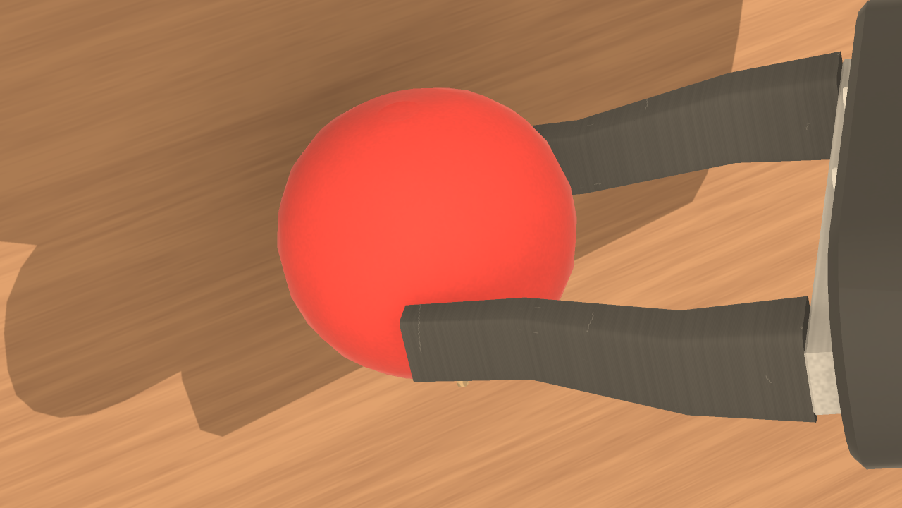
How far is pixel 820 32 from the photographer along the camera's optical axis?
685mm

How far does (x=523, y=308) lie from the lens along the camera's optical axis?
532 millimetres

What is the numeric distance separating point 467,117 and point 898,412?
0.116 metres

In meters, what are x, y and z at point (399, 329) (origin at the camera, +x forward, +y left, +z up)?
(0.547, 0.011, -0.016)

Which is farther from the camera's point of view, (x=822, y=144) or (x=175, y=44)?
(x=822, y=144)

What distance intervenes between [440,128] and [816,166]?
0.191 metres

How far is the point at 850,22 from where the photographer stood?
2.265ft

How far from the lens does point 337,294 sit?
0.549 metres

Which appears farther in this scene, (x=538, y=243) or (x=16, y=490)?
(x=16, y=490)

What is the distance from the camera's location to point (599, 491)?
723 millimetres

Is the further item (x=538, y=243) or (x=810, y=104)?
(x=810, y=104)

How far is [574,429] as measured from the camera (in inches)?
27.68

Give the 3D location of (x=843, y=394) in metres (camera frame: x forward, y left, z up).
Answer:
(0.495, -0.074, -0.026)

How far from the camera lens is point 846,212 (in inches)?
19.76

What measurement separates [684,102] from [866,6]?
46mm

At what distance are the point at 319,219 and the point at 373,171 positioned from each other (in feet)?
0.050

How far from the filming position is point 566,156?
59.3cm

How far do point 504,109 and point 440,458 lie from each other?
0.140 m

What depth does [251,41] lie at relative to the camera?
56.8 centimetres

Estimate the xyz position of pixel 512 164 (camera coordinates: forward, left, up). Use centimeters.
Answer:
(54.9, -1.3, 1.9)

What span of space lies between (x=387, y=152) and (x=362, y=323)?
36 mm
